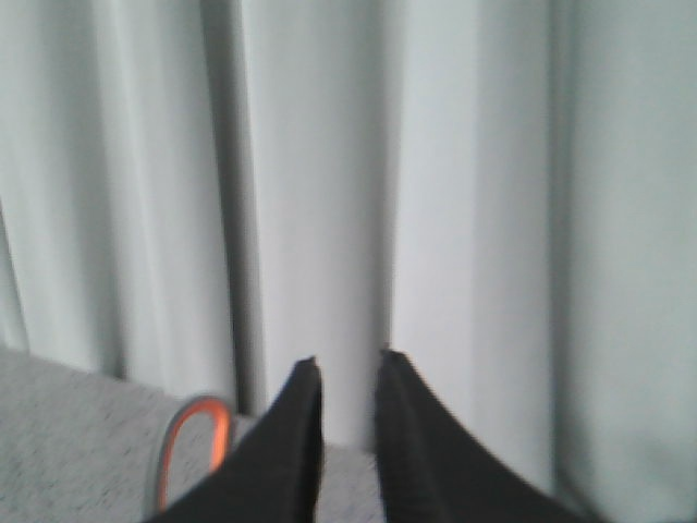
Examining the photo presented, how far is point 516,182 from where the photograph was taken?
13.42 inches

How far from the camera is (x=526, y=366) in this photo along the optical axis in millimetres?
379

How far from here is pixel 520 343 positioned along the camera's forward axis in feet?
1.225

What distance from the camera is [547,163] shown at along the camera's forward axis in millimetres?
351

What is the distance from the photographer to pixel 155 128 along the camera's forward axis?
1.387ft

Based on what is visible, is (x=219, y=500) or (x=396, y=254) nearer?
(x=219, y=500)

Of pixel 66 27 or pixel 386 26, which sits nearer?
pixel 386 26

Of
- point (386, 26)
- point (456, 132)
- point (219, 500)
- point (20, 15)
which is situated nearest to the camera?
point (219, 500)

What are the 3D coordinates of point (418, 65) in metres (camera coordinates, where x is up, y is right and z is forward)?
(0.121, 0.044, 0.353)

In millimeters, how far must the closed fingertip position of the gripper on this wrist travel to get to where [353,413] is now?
361

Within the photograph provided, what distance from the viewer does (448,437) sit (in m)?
0.079

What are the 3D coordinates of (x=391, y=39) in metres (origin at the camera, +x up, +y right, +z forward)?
(0.150, 0.028, 0.382)

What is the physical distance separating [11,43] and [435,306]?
428 millimetres

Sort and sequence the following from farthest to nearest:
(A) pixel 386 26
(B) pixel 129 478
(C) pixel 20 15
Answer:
(C) pixel 20 15
(B) pixel 129 478
(A) pixel 386 26

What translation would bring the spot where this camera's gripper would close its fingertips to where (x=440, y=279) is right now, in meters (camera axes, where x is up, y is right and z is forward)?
(0.011, 0.062, 0.262)

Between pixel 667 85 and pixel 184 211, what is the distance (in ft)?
1.181

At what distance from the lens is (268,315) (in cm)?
45.5

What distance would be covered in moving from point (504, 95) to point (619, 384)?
0.224 metres

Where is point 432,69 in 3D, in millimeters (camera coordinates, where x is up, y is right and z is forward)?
(116, 51, 343)

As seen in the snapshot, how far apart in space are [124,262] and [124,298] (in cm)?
4.0

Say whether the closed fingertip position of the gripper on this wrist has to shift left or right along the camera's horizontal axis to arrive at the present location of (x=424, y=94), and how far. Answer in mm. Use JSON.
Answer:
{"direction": "right", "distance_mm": 47}

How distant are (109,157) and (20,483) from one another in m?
0.295

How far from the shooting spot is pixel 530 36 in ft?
1.070

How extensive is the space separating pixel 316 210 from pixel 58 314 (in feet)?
1.084

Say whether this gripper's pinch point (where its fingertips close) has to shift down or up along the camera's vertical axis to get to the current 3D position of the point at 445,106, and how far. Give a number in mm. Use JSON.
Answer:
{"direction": "up", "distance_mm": 124}

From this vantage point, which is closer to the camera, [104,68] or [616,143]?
[616,143]

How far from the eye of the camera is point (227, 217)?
0.472 meters
